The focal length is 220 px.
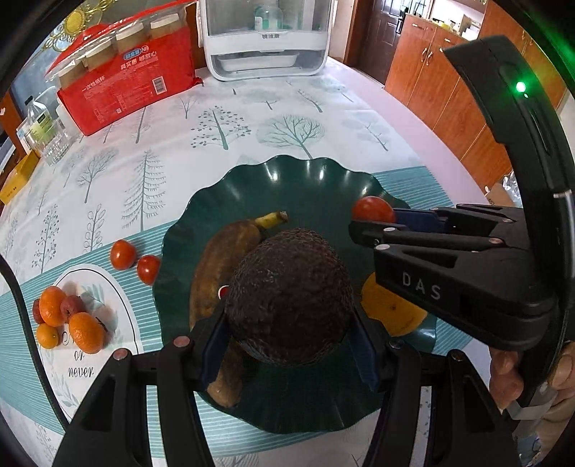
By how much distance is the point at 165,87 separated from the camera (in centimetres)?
31.2

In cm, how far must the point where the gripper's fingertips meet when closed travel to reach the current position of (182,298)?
8.4

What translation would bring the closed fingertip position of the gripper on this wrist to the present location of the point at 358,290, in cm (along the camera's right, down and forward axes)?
(5.9, 0.4, 4.1)

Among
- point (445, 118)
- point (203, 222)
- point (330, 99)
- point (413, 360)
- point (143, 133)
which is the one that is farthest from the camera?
point (445, 118)

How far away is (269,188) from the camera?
20.8 cm

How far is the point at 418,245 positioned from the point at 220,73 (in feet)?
1.539

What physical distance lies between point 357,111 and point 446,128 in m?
1.560

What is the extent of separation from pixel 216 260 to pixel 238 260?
1.6 centimetres

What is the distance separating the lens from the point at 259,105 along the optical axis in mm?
308

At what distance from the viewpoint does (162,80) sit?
293 mm

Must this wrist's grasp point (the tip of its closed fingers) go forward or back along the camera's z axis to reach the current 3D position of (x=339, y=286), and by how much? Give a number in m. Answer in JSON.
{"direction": "back", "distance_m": 0.042}

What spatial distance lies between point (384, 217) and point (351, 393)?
0.428 feet

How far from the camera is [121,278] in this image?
175 millimetres

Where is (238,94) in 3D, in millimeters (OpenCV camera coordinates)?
(-85, -268, 327)

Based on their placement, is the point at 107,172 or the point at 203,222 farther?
the point at 107,172

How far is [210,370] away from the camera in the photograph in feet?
0.227

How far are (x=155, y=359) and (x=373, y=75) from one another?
318.2cm

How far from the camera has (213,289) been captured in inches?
5.46

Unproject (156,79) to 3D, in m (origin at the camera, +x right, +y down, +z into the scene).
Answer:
(-0.252, -0.319, 0.283)

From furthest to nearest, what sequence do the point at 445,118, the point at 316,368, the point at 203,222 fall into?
the point at 445,118, the point at 203,222, the point at 316,368

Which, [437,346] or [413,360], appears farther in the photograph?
[437,346]

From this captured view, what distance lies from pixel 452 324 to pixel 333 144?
0.265m

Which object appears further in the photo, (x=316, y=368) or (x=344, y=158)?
(x=344, y=158)

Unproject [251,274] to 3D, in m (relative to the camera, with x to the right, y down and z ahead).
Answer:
(-0.014, 0.013, 0.086)

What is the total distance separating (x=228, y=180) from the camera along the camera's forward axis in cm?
19.9

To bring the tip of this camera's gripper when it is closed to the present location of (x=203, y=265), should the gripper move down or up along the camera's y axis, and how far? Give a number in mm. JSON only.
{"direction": "up", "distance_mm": 19}

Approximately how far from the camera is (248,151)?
25.4 cm
